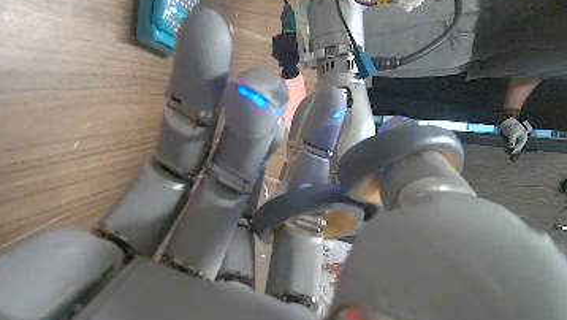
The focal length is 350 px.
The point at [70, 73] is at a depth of 0.261 m.
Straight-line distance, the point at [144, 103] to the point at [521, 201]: 2.430 m.
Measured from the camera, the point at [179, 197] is 0.096 m away.
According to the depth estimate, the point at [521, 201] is 2.166 m from the camera.
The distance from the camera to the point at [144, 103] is 0.330 m.
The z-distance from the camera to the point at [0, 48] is 0.218 m.
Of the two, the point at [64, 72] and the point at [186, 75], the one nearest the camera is the point at [186, 75].
